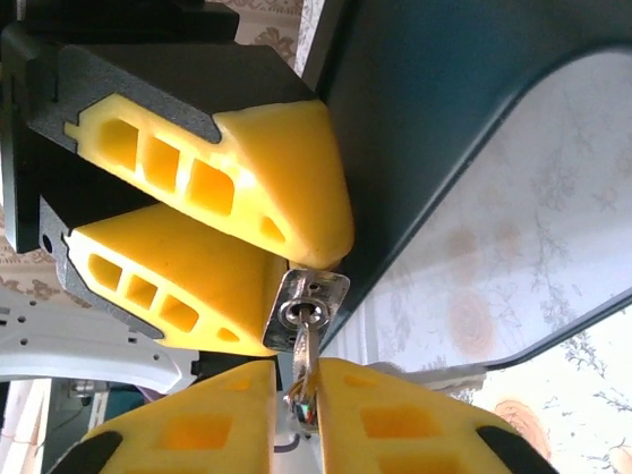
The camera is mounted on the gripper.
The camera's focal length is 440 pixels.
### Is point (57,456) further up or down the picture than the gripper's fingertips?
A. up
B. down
B. down

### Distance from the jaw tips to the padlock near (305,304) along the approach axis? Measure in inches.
0.5 inches

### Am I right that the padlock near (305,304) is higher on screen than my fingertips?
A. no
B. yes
B. yes

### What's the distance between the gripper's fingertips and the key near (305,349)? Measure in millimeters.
6 millimeters

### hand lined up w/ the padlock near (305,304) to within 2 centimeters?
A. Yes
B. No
A. Yes

